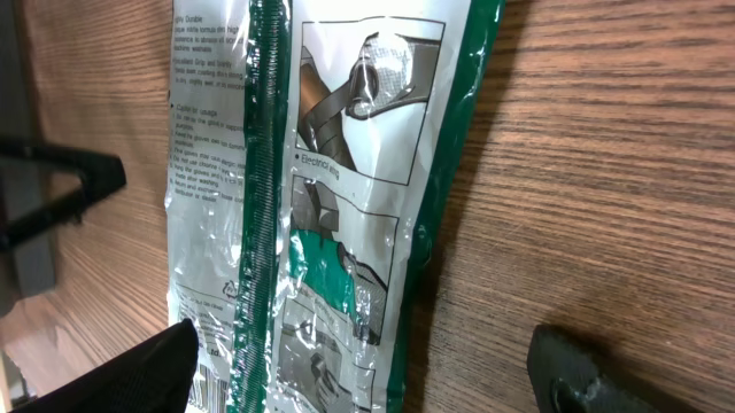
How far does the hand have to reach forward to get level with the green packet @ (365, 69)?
About 2.4 cm.
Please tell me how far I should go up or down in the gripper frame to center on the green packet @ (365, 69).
6.4 cm up.
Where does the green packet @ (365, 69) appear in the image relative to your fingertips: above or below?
Above.
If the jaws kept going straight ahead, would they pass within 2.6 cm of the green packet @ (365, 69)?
Nope.
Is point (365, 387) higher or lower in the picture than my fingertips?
Lower.
